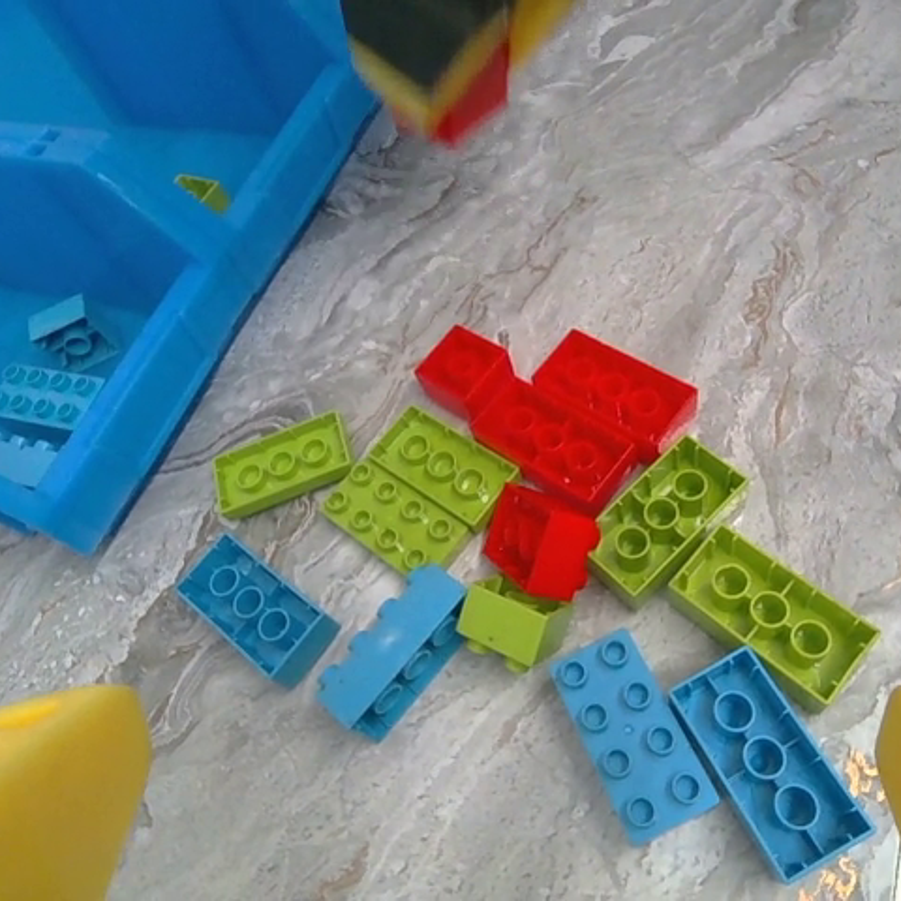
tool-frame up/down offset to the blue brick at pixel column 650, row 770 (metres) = down: 0.124
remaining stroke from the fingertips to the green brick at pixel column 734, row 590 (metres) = 0.154
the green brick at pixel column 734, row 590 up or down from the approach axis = down
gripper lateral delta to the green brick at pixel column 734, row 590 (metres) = right: 0.083
